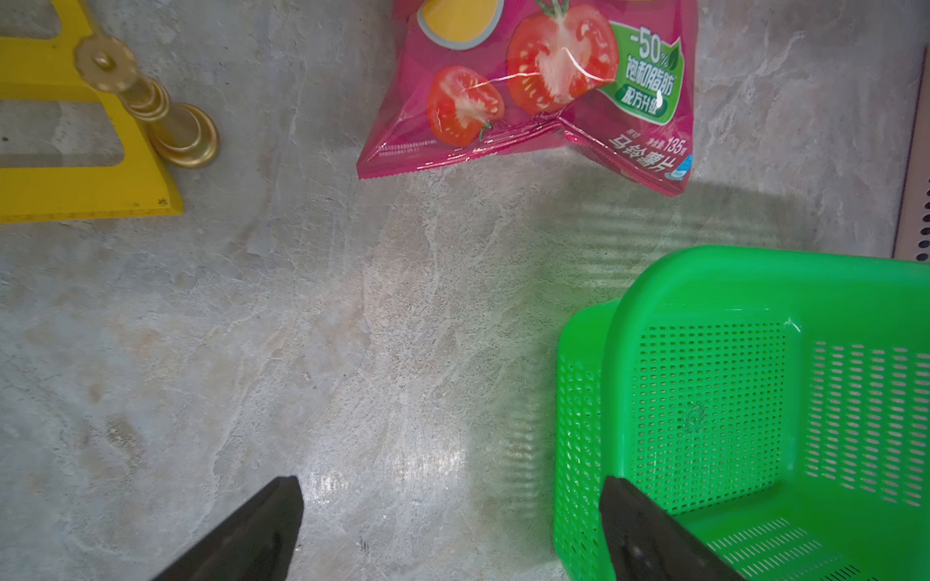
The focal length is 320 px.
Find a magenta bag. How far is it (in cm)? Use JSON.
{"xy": [518, 75], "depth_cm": 14.9}
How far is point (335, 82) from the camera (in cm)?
19.9
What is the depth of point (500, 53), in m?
0.146
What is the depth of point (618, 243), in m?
0.271
